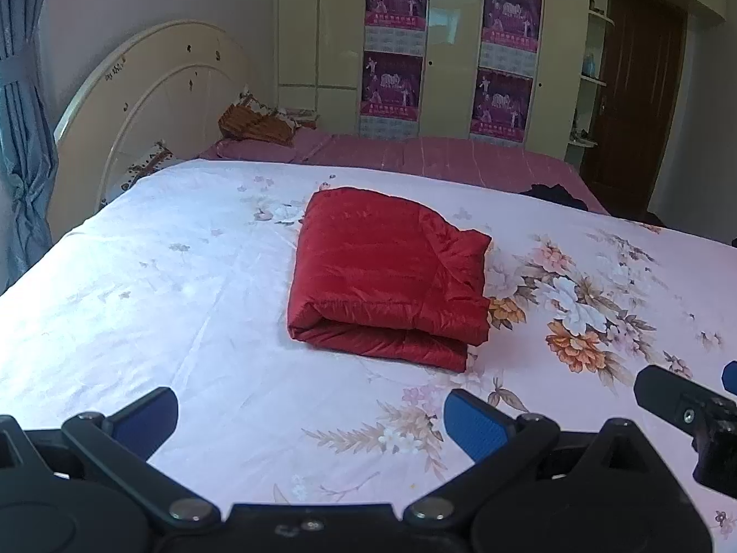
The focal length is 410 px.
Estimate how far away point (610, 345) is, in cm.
44.6
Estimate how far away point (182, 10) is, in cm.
132.8
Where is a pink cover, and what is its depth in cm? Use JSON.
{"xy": [480, 164], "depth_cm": 176.2}
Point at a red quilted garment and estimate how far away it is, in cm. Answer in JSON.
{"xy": [388, 280], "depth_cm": 43.4}
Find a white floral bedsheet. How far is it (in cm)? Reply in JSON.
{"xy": [171, 287], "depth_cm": 52.6}
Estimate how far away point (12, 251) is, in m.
0.853
